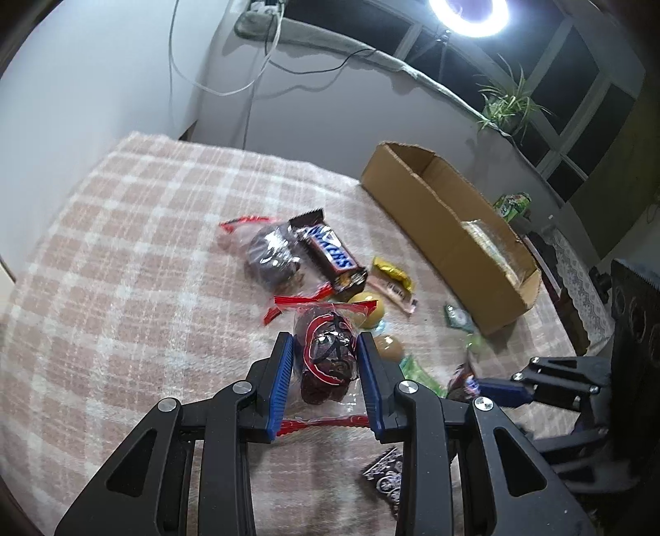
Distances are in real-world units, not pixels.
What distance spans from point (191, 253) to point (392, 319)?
0.532 ft

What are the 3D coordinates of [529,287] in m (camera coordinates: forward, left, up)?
(0.254, -0.268, -0.019)

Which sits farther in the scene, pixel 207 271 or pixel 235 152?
pixel 235 152

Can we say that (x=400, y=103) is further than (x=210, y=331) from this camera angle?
Yes

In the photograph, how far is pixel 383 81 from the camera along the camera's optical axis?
1.657 ft

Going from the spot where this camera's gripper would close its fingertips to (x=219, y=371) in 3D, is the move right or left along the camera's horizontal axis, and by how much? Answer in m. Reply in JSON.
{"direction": "left", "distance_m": 0.059}

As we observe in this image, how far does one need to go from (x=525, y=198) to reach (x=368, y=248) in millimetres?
968

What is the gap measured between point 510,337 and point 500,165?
0.773 m

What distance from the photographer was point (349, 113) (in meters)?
0.581

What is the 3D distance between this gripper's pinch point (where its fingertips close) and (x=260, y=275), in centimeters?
6.5

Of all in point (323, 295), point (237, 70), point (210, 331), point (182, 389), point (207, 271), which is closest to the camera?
point (182, 389)

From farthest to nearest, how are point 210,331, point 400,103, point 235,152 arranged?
point 400,103
point 235,152
point 210,331

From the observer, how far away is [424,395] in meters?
0.072

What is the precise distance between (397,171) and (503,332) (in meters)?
0.233

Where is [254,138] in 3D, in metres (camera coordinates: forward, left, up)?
(0.614, 0.197, 0.374)

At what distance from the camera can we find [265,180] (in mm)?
243

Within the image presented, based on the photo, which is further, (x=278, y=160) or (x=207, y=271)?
(x=278, y=160)

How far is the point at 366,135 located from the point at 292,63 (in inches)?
11.53

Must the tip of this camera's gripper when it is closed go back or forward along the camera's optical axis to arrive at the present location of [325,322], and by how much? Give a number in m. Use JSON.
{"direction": "back", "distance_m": 0.020}

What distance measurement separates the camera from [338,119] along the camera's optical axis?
594mm

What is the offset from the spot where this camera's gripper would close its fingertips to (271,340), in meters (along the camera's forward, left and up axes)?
(0.019, 0.033, -0.006)

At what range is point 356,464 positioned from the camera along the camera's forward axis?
0.387ft

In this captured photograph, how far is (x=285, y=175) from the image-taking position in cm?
25.9

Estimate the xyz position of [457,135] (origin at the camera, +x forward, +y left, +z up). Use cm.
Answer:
(62.7, -41.1, 43.2)

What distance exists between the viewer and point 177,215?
176 millimetres

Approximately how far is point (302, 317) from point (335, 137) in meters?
0.657

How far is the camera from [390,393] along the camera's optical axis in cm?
7.6
